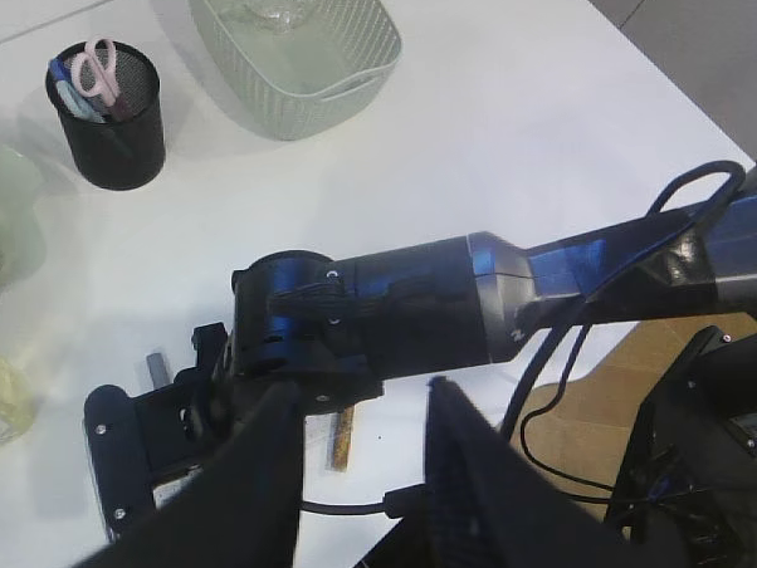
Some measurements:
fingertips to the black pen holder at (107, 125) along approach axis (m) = 0.381
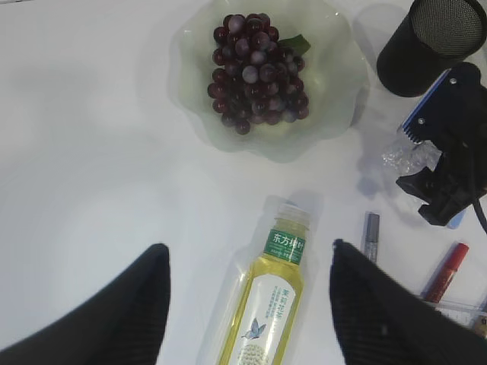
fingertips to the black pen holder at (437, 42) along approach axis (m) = 0.320
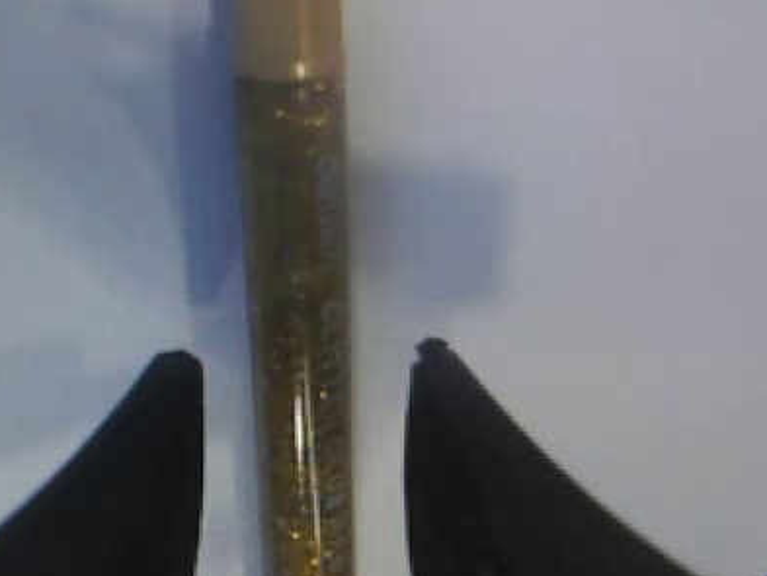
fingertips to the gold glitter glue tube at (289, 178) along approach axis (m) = 0.012
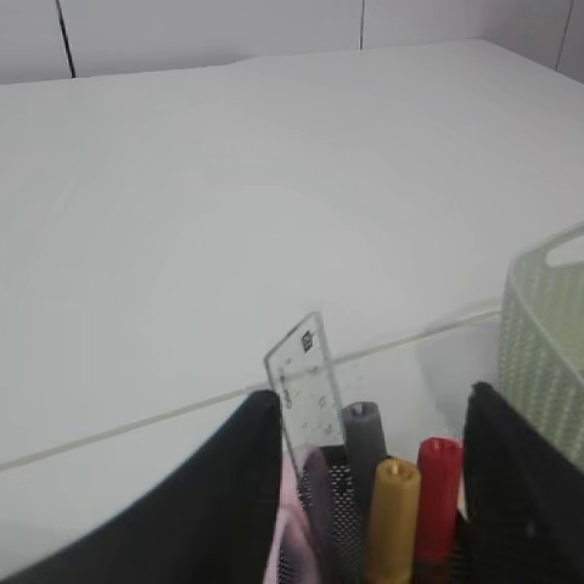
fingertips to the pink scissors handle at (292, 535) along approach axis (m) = 0.024
